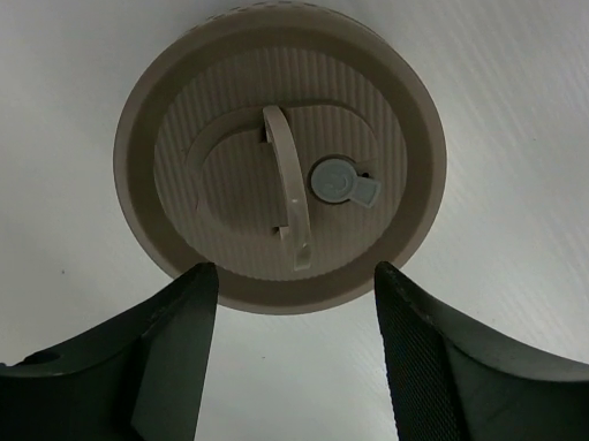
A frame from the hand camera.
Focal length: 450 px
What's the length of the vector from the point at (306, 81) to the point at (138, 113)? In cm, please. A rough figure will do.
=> 5
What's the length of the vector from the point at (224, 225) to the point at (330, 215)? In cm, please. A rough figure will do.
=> 4
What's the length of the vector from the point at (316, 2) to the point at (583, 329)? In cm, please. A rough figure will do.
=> 23
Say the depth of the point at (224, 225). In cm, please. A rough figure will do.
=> 17
